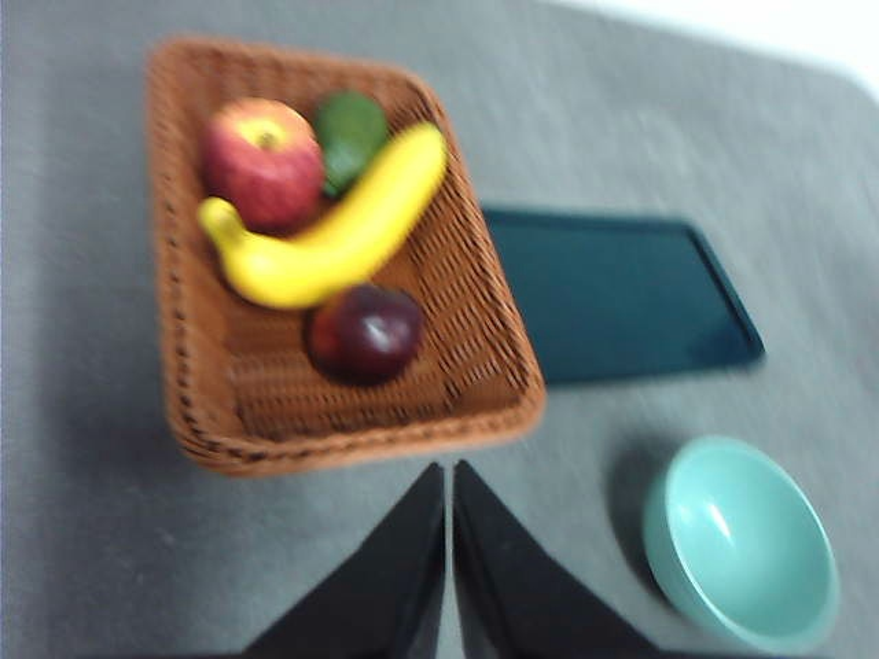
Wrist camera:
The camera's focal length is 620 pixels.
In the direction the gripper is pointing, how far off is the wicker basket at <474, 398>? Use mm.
234

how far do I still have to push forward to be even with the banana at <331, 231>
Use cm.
26.7

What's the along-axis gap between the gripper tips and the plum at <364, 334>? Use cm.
20.1

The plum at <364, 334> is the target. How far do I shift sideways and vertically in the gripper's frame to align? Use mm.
left: 46 and down: 46

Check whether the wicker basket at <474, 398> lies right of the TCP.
yes

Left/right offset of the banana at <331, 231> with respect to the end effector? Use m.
left: 0.072

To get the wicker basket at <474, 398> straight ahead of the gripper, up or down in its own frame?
down

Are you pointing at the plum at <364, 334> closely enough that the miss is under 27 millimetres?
no

